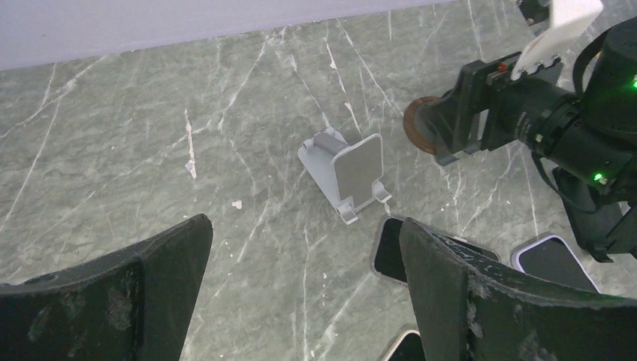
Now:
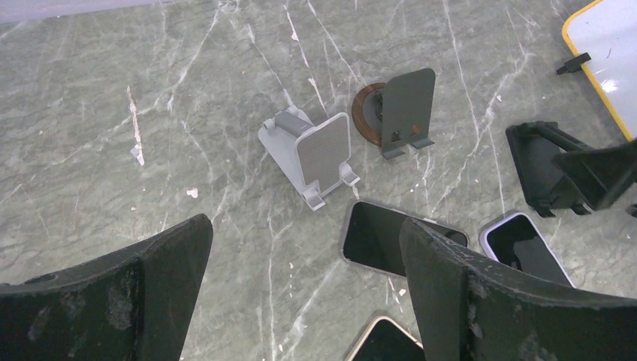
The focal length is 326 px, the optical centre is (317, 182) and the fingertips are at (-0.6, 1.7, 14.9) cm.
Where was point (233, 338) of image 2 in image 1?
[269, 341]
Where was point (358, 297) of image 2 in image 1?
[388, 310]
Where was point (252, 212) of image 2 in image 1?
[290, 224]
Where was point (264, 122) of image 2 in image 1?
[304, 142]
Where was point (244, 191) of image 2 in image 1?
[283, 204]
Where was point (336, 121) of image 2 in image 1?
[370, 141]
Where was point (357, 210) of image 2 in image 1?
[389, 226]
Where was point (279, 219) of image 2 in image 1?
[314, 232]
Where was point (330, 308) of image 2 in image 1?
[361, 318]
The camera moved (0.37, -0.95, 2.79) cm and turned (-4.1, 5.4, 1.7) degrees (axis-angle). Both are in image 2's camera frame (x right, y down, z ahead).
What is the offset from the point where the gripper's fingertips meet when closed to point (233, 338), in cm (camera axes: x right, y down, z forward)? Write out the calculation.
In image 1: (269, 341)
Lens distortion: small
Corrected for the turn = (269, 341) rotated by (4.1, -5.4, -1.7) degrees = (243, 317)
Parallax in y = 317 - 338 = -21 px
Pixels from centre = 317 - 182 = 135 px
Depth = (focal length * move down - pixels from centre * move ahead) / parallax = (326 * (-0.95) - 135 * 2.79) / (-21) = (-309.7 - 376.65) / (-21) = -686.35 / (-21) = 32.7 cm
Right of the camera ≈ -8.5 cm
Down from the camera ≈ 15.8 cm
From the fingertips = (right, down, depth) - fingertips = (-8.5, 15.8, 32.7) - (-0.6, 1.7, 14.9) = (-7.9, 14.1, 17.8) cm
Between the fingers? no
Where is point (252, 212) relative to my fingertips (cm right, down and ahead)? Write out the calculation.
In image 1: (290, 224)
Lens distortion: small
Corrected for the turn = (290, 224) rotated by (4.1, -5.4, -1.7) degrees = (260, 202)
Parallax in y = 202 - 212 = -10 px
Pixels from centre = 202 - 182 = 20 px
Depth = (focal length * move down - pixels from centre * move ahead) / parallax = (326 * (-0.95) - 20 * 2.79) / (-10) = (-309.7 - 55.8) / (-10) = -365.5 / (-10) = 36.5 cm
Right of the camera = (x - centre x) * depth / focal length = (252 - 317) * 36.5 / 326 = -7.3 cm
Down from the camera = (y - centre y) * depth / focal length = (212 - 182) * 36.5 / 326 = 3.4 cm
From the fingertips = (right, down, depth) - fingertips = (-7.3, 3.4, 36.5) - (-0.6, 1.7, 14.9) = (-6.7, 1.7, 21.6) cm
Between the fingers? no
